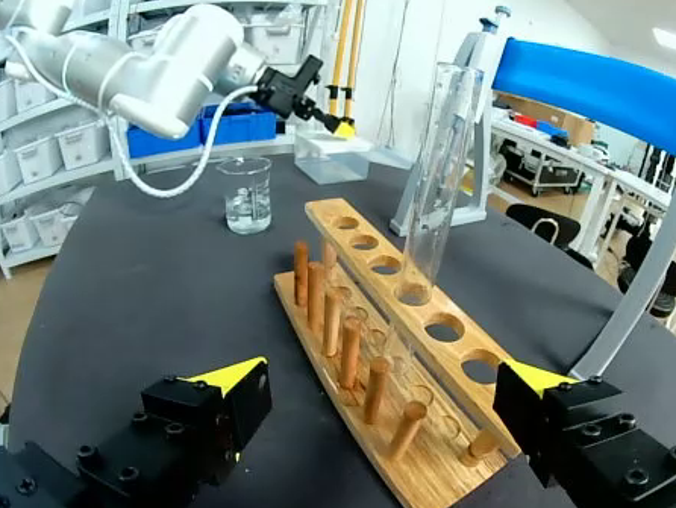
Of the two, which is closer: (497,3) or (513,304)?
(513,304)

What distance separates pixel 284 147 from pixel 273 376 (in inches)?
82.11

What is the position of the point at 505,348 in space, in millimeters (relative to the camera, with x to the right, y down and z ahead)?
(145, 85, 246)

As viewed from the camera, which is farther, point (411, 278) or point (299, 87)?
point (299, 87)

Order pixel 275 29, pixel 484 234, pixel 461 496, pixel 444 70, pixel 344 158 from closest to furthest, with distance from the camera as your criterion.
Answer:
pixel 444 70 < pixel 461 496 < pixel 484 234 < pixel 344 158 < pixel 275 29

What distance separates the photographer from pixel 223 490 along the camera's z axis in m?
0.145

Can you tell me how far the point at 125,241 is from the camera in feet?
1.198

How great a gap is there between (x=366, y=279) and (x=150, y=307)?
22.3cm

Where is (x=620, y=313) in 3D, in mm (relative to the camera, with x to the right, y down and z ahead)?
(212, 47, 170)

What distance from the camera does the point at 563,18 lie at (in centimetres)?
254.2

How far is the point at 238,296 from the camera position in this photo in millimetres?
296

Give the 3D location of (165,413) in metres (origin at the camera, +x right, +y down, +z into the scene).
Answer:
(-0.046, 0.040, 0.066)

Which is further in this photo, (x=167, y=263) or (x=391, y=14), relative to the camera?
(x=391, y=14)

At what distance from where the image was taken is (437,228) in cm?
14.7

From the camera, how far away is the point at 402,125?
265.2 cm

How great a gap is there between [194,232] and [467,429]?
1.234ft

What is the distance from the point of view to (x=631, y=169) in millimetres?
3529

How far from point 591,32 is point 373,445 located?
579.2 centimetres

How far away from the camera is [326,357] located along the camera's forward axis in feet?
0.735

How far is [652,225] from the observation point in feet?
5.930

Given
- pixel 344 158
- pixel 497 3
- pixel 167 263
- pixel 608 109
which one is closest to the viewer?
pixel 608 109

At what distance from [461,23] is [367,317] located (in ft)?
10.368
